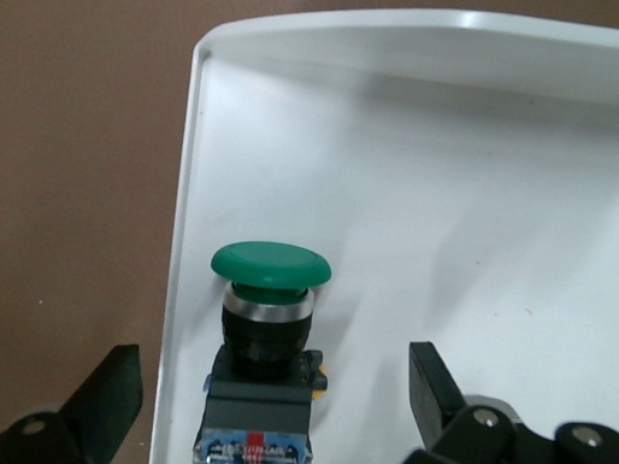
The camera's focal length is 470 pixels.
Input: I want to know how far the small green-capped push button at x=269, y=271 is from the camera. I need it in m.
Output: It's 0.139 m away.
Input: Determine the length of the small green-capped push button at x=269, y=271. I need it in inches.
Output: Best guess, 1.5 in.
